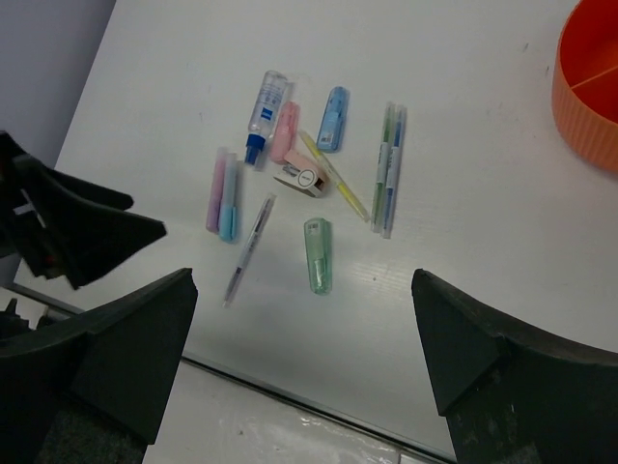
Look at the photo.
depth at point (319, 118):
48cm
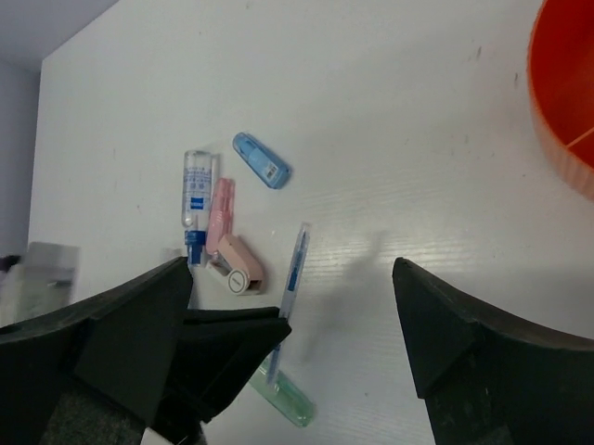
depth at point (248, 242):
38cm
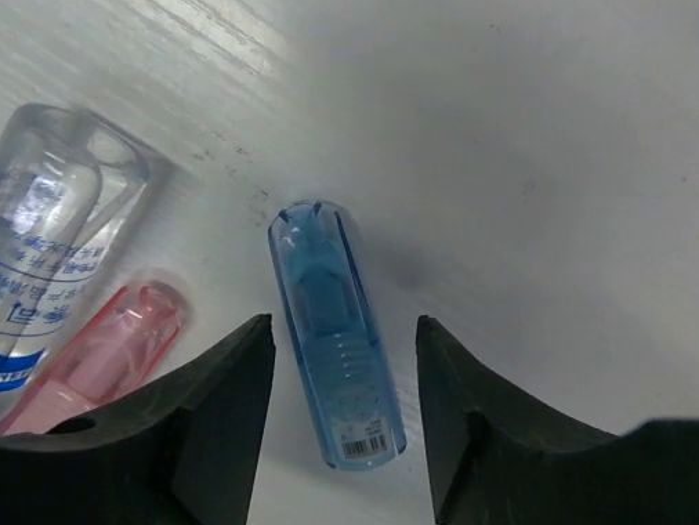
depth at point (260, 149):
14cm
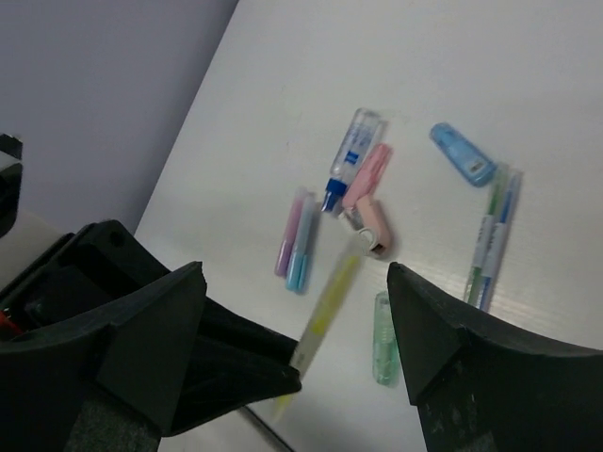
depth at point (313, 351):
18cm
